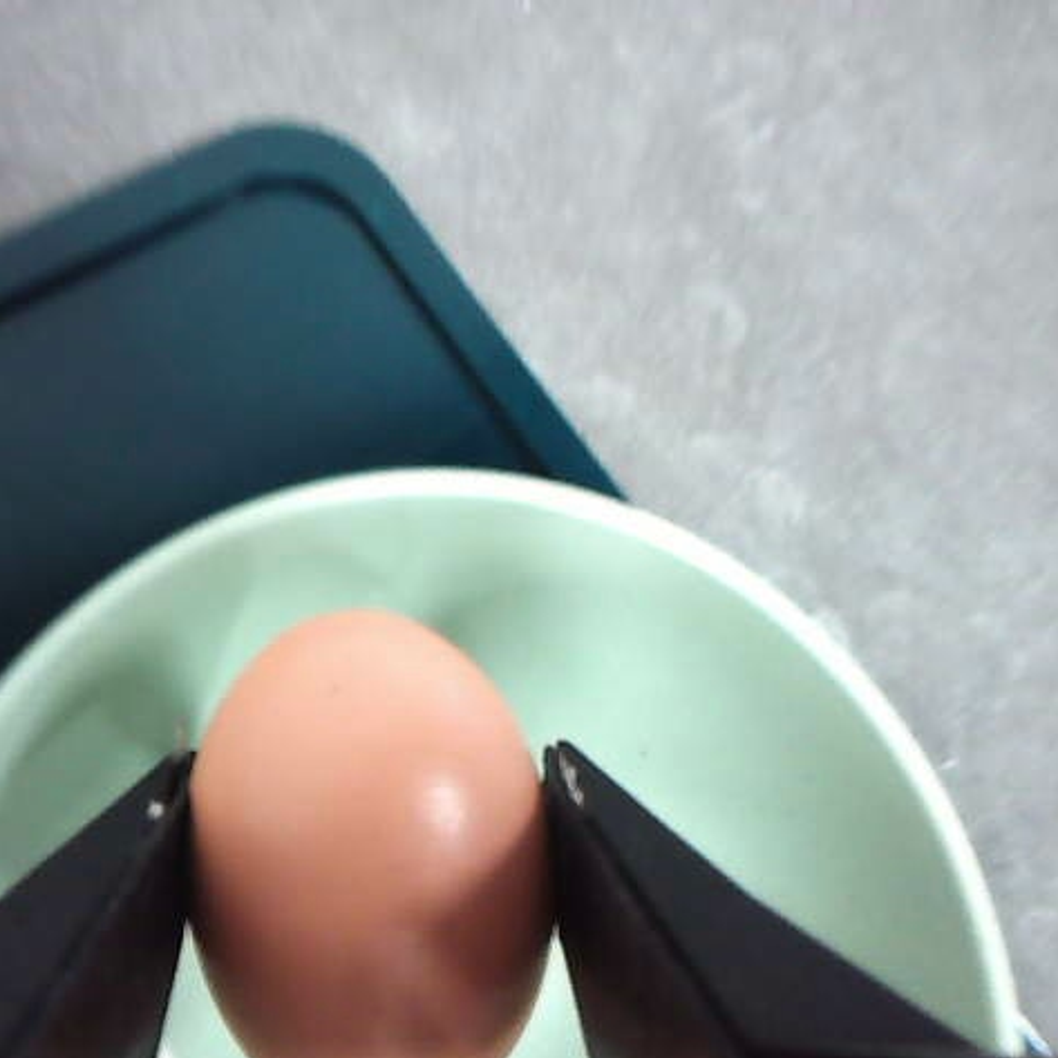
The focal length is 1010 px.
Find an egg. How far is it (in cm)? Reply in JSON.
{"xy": [374, 911], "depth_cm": 9.8}
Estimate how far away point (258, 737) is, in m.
0.108
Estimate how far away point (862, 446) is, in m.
0.217
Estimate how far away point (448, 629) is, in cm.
16.0
